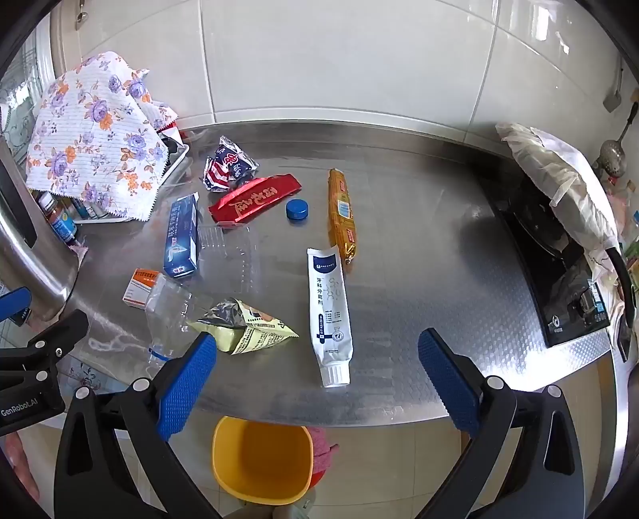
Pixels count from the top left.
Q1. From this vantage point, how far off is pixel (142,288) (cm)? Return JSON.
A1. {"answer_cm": 25.4}

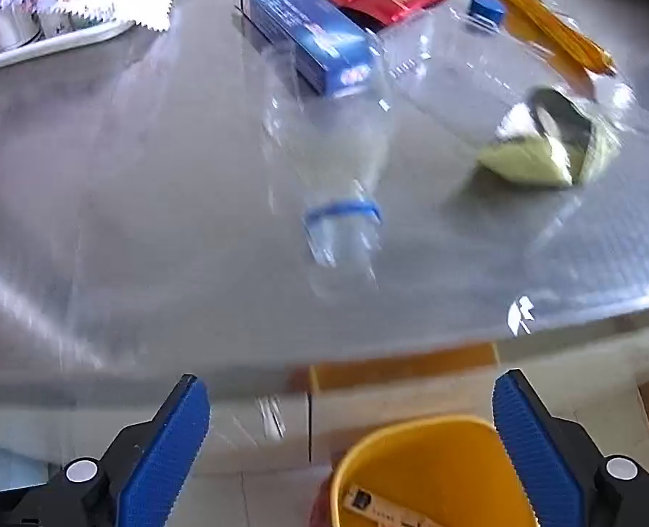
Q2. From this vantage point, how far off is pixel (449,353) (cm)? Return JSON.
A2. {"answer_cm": 18.1}

